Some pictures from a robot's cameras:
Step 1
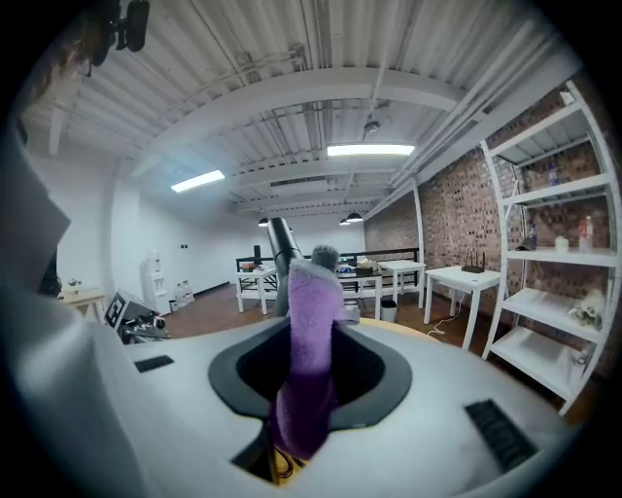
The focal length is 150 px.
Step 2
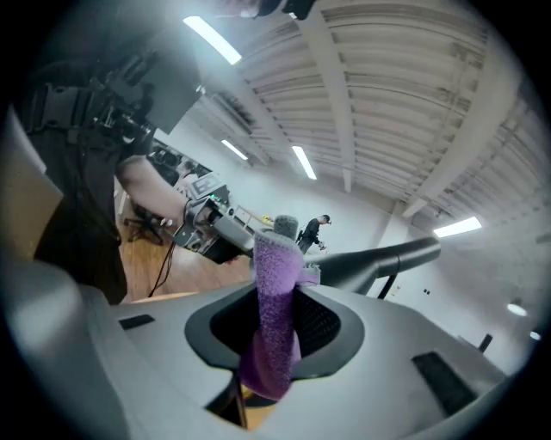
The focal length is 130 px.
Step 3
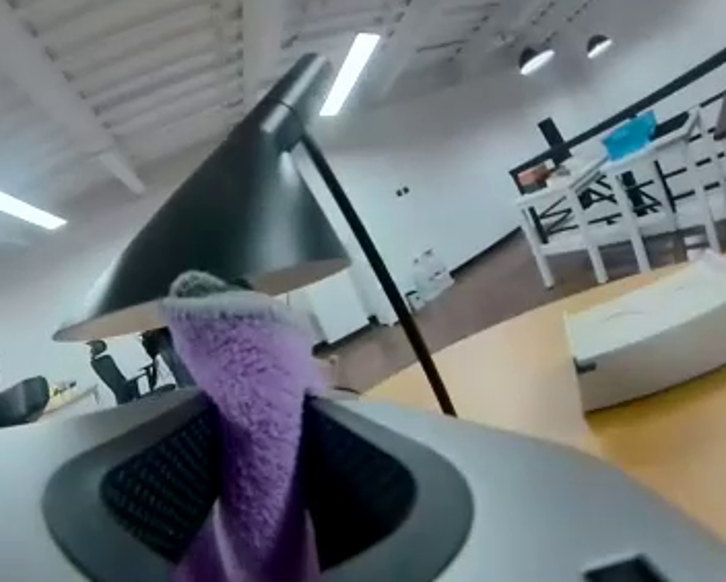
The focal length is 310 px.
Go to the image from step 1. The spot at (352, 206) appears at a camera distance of 17 feet.
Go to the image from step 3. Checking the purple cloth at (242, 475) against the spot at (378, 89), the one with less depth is the purple cloth at (242, 475).
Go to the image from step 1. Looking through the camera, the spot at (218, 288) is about 13 feet away.
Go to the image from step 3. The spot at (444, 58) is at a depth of 13 feet.
